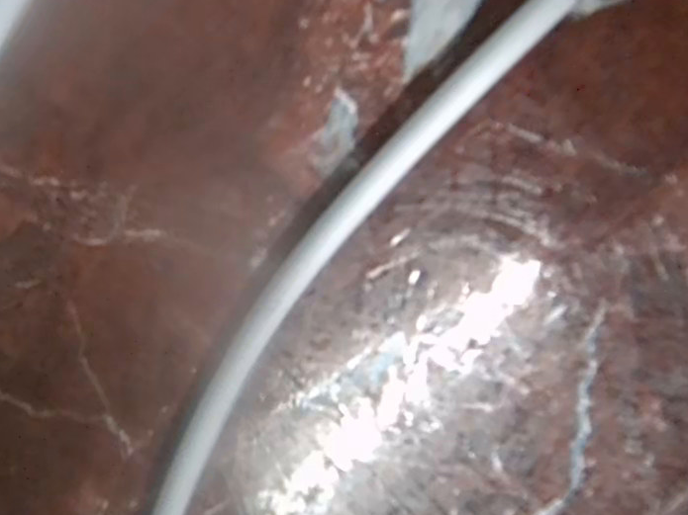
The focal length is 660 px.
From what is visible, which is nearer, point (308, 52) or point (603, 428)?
point (308, 52)

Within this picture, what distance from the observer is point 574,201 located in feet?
0.344

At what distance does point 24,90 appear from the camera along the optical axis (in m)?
0.075

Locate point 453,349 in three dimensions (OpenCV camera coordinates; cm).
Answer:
(1.3, 1.2, 10.2)

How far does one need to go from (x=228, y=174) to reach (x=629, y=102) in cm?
5.3

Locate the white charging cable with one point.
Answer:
(228, 382)

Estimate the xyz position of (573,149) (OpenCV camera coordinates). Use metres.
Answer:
(0.027, -0.013, 0.103)

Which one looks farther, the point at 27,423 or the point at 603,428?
the point at 603,428

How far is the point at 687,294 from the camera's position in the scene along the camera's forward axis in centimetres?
11.3

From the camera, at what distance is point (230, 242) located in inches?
3.45

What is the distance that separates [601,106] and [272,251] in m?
0.046

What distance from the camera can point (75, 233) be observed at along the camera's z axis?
0.261ft

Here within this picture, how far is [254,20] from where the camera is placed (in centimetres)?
8.5

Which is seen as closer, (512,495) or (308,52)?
(308,52)

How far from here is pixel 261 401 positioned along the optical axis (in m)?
0.092

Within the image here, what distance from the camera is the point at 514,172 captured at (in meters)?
0.101

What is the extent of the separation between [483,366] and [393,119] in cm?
3.5
